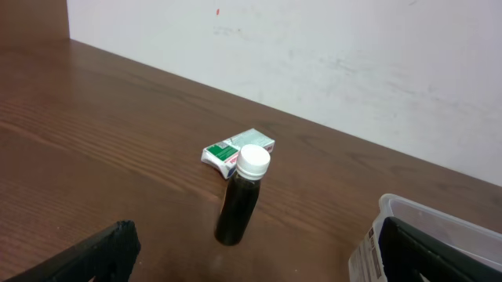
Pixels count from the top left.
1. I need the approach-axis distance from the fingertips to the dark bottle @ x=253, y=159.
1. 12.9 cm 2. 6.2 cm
1
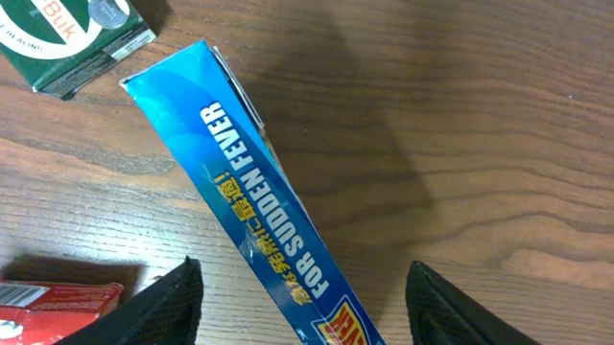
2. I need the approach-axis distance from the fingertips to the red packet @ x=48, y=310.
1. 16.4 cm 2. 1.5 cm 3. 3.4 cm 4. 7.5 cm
3
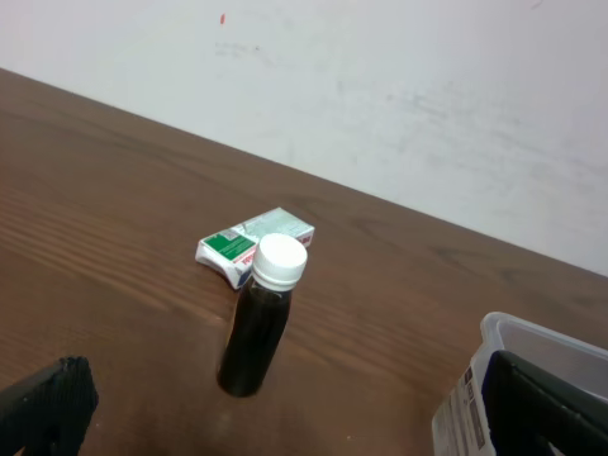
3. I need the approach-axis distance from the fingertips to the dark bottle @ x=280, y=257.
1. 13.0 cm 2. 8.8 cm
1
